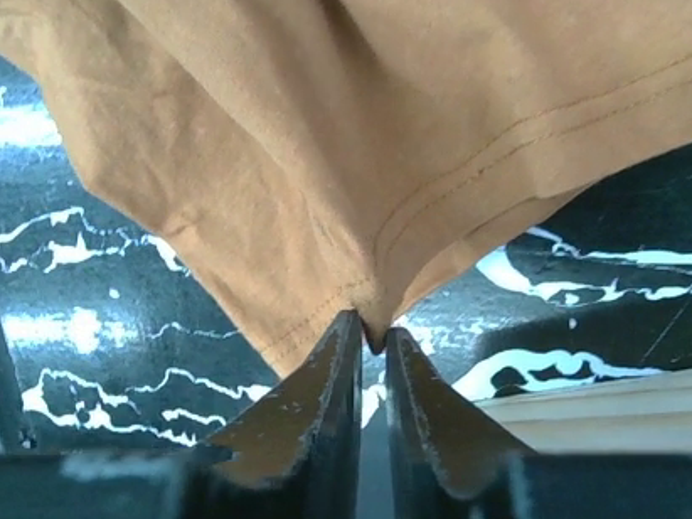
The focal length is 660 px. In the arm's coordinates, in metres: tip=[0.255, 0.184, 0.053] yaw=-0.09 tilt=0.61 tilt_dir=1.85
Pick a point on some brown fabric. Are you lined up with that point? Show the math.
Brown fabric: at (339, 61)
Spot straight below the gripper: (369, 332)
Gap right in the image ≈ -0.011 m
Gap up in the image ≈ 0.059 m
Image right, in the arm's axes = (cos(yaw), sin(yaw)) = (cos(-0.09), sin(-0.09)) = (0.996, -0.090)
Image up, in the arm's axes = (-sin(yaw), cos(yaw)) = (0.090, 0.996)
Move = gap right * image right + gap up * image up = -0.011 * (0.996, -0.090) + 0.059 * (0.090, 0.996) = (-0.006, 0.060) m
Goal = tip + move = (0.255, 0.184) + (-0.006, 0.060) = (0.249, 0.244) m
Length of the move = sqrt((-0.006)^2 + 0.060^2) = 0.060 m
Lined up (within 0.02 m)? 0.060 >= 0.02, so no
